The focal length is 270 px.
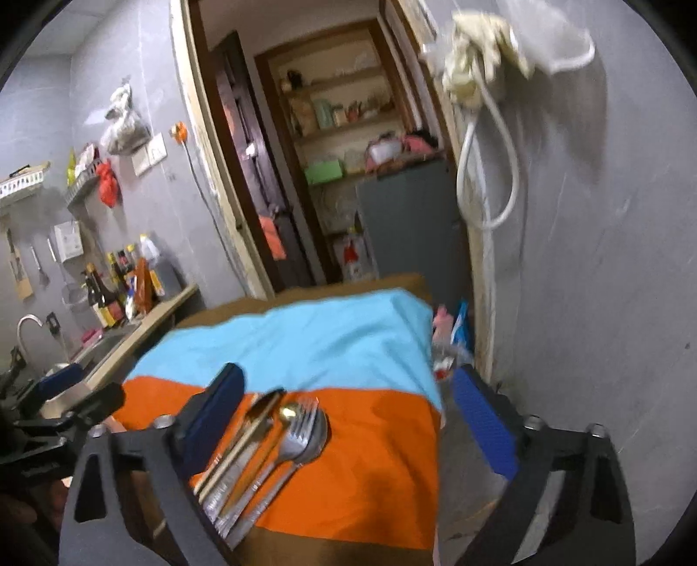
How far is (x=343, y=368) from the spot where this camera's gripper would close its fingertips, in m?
0.159

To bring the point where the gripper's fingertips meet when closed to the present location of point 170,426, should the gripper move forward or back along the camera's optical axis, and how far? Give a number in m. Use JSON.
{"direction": "back", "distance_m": 0.071}

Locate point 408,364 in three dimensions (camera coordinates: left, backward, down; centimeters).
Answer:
(-6.8, -27.5, 8.0)

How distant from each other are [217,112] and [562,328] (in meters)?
1.184

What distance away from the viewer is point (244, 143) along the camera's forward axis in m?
1.266

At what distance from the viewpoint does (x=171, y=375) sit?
33.7 centimetres

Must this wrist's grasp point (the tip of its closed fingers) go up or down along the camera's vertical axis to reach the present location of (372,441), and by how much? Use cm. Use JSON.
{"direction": "down", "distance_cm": 9.0}

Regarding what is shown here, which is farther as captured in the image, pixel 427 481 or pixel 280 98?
pixel 280 98

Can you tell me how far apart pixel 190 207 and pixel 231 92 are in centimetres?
96.0

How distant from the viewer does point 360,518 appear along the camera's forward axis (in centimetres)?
13.6

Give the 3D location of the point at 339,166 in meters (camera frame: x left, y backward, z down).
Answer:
(0.043, -1.712, -0.852)

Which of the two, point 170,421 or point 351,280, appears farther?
point 351,280

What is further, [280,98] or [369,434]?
[280,98]

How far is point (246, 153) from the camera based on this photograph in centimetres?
129.5

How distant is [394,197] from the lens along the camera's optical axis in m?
1.020

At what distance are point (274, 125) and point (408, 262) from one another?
1.348 m

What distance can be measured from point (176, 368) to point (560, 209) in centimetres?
77.8

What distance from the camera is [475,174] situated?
2.008ft

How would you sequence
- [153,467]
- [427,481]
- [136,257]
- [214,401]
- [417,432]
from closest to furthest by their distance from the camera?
[153,467]
[214,401]
[427,481]
[417,432]
[136,257]

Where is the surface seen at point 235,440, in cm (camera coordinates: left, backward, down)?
(11.2, -22.5, 15.4)

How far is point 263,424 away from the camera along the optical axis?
0.240 metres

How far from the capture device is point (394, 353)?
284 mm

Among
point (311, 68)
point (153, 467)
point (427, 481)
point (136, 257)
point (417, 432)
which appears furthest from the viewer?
point (311, 68)

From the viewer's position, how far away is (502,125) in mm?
423

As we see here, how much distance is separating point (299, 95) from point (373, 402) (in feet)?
6.940

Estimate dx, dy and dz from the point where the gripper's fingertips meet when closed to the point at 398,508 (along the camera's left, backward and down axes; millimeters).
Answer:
(-37, -14, 122)

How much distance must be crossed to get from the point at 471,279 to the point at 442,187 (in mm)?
415
